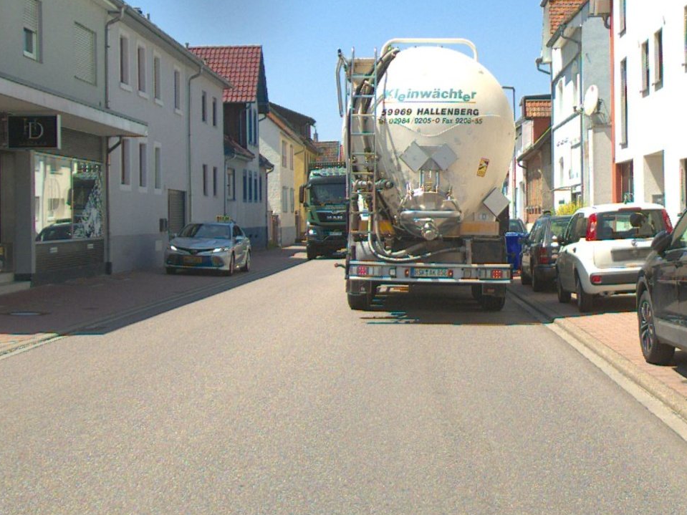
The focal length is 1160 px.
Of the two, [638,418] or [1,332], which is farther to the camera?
[1,332]

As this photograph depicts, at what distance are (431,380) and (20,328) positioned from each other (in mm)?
8157

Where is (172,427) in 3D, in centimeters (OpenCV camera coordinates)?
(-121, 115, 839)

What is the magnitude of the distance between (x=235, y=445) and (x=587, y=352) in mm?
6016

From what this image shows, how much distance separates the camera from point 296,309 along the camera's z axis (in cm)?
1874

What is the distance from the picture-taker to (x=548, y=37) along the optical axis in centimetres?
4538

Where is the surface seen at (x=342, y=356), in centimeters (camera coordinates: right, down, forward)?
(0, 98, 1218)

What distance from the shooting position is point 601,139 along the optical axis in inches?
1444

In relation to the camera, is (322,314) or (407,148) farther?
(322,314)

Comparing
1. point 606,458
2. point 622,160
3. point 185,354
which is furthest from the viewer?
point 622,160

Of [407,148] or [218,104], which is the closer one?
[407,148]

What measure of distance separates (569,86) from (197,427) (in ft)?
113

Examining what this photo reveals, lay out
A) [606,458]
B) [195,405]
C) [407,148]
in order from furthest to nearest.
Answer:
1. [407,148]
2. [195,405]
3. [606,458]

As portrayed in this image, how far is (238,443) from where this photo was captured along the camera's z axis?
7615 mm

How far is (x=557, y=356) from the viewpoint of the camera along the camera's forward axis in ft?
40.1

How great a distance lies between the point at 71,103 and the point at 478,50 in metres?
10.4

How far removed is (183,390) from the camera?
1014 centimetres

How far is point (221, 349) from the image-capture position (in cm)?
1335

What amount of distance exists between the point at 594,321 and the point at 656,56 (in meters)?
12.2

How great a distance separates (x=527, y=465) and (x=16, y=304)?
50.8 ft

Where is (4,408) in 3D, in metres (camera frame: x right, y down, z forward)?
(-2.72, 1.15, 9.61)

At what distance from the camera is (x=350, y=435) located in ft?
25.9

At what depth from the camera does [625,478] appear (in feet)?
21.6
